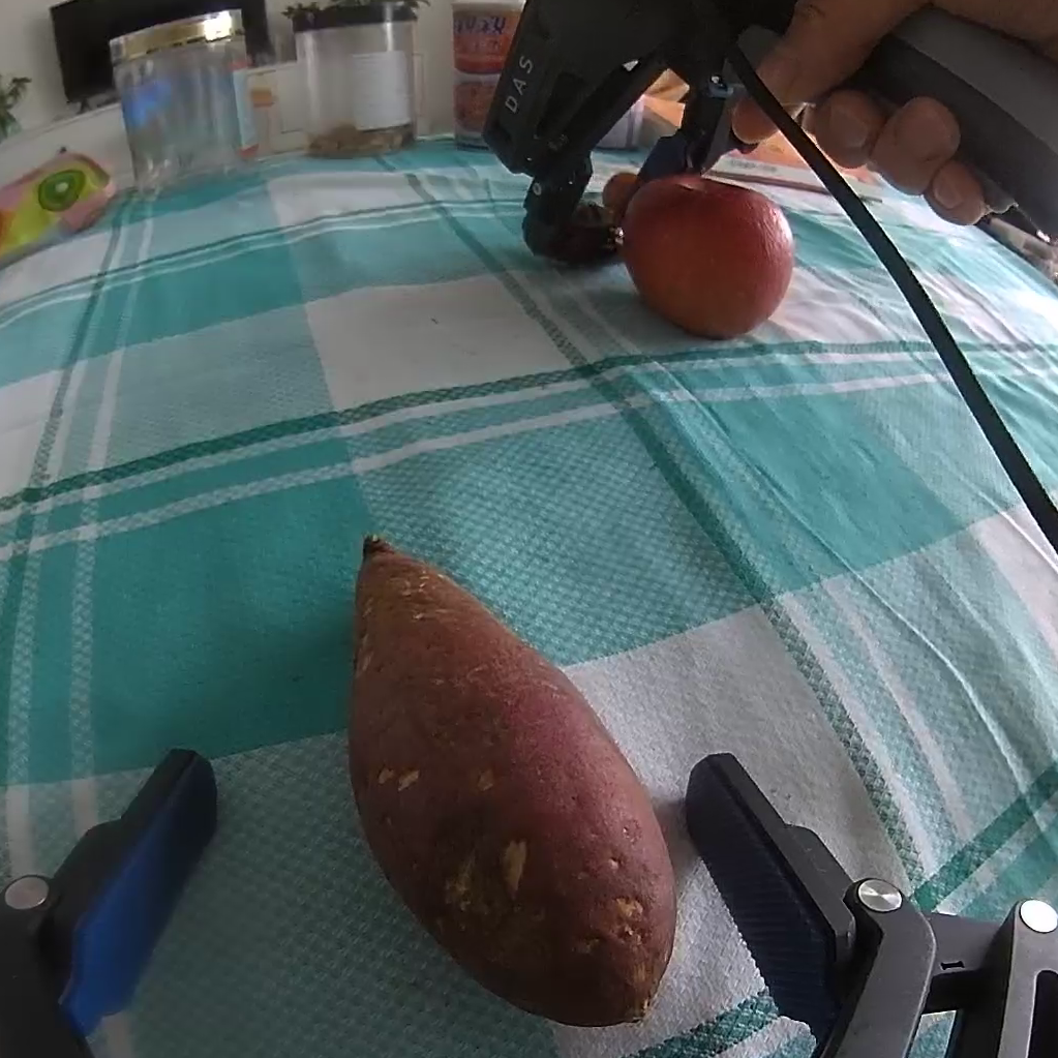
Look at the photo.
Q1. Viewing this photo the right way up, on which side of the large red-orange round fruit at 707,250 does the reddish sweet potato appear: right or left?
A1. left

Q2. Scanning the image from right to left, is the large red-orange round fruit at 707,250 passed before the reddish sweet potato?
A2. yes

